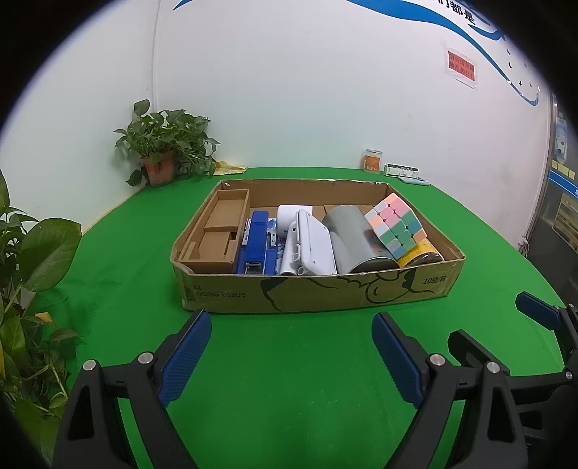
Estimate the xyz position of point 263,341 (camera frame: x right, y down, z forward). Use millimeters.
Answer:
(-31, 111, 249)

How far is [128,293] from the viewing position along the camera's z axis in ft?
1.02

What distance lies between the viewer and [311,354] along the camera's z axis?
234 mm

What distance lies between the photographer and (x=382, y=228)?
0.26 m

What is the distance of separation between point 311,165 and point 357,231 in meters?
0.78

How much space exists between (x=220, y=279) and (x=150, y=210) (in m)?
0.53

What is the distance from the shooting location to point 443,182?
1.01 m

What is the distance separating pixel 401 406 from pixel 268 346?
170 millimetres

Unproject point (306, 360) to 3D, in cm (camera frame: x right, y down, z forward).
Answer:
(2.0, 12.6, 22.8)

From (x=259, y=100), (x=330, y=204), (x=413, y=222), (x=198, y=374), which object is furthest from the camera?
(x=259, y=100)

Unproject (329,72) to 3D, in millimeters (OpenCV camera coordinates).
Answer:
(175, -770, 731)

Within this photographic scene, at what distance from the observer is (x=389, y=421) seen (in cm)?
15.7

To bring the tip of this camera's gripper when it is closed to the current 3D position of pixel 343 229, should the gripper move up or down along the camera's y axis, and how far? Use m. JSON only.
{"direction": "up", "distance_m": 0.063}

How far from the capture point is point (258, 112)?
2.745ft

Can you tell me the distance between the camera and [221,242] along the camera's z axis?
0.36 m

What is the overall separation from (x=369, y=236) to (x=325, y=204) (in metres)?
0.30

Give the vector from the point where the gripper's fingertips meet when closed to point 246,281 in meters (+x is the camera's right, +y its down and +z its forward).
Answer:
(-0.049, 0.003, 0.121)

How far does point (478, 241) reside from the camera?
17.71 inches

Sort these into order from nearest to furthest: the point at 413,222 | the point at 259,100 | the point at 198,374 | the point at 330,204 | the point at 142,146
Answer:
the point at 198,374 < the point at 413,222 < the point at 330,204 < the point at 142,146 < the point at 259,100

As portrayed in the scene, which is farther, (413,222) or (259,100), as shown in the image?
(259,100)

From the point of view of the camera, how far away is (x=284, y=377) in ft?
0.69

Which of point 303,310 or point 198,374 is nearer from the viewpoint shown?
point 198,374

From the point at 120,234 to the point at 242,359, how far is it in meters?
0.52

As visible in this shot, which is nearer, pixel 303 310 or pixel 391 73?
pixel 303 310

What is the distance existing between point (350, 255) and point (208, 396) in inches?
9.21

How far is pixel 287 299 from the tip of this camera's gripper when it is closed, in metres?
0.14

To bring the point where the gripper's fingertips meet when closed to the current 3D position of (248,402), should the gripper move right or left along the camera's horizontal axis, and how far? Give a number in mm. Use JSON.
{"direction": "left", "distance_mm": 41}
